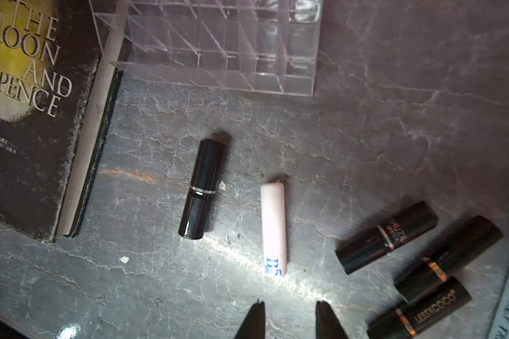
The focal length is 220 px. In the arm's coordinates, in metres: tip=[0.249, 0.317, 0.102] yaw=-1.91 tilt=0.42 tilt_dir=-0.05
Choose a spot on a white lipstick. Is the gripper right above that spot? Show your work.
White lipstick: at (273, 230)
Spot straight below the gripper: (301, 248)
Error right in the picture ≈ -0.021 m
Error up in the picture ≈ 0.017 m
Picture right, in the arm's axes = (cos(yaw), sin(yaw)) = (cos(-1.91), sin(-1.91)) = (-0.333, -0.943)
Picture up, in the arm's axes = (-sin(yaw), cos(yaw)) = (0.943, -0.333)
Move = error right · picture right + error up · picture up = -0.021 · (-0.333, -0.943) + 0.017 · (0.943, -0.333) = (0.023, 0.014) m
New position = tip + move = (0.249, 0.317) + (0.023, 0.014) = (0.272, 0.331) m
Distance to move = √(0.023² + 0.014²) = 0.027 m
Lined up (within 0.02 m)? 0.027 ≥ 0.02, so no
